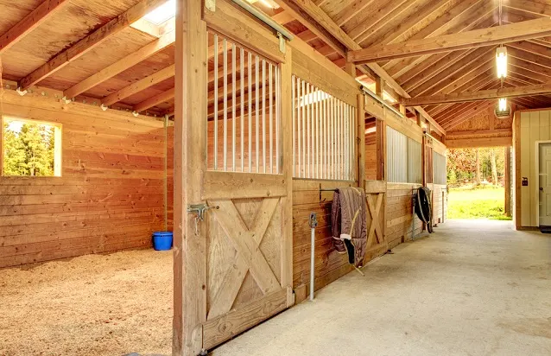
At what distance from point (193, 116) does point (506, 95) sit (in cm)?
603

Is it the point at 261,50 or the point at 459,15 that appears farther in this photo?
the point at 459,15

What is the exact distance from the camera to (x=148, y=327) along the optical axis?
93.9 inches

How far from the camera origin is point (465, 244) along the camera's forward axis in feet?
19.0

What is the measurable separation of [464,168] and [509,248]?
13992 mm

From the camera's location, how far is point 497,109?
24.0ft

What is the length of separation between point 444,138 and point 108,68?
9374mm

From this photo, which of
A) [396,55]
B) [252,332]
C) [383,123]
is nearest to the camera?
[252,332]

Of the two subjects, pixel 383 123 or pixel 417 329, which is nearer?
pixel 417 329

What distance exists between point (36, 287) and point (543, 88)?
745cm

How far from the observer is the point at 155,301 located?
2971 mm

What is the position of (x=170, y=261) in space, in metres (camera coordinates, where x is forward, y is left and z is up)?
(4.61, 1.35, -1.07)

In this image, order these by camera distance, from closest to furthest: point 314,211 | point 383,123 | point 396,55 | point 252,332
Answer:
point 252,332
point 314,211
point 396,55
point 383,123

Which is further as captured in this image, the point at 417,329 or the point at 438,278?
the point at 438,278

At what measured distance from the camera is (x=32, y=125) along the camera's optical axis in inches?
258

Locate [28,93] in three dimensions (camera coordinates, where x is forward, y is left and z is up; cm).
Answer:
(437, 300, 103)

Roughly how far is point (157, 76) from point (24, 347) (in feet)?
10.6

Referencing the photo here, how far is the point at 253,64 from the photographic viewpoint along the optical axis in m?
3.91

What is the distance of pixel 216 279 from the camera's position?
7.00ft

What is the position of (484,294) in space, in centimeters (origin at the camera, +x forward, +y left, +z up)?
(312, -182, -101)

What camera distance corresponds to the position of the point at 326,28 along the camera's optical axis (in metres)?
3.62

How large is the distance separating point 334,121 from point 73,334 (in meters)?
2.92

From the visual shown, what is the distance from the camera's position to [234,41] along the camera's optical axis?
7.77ft
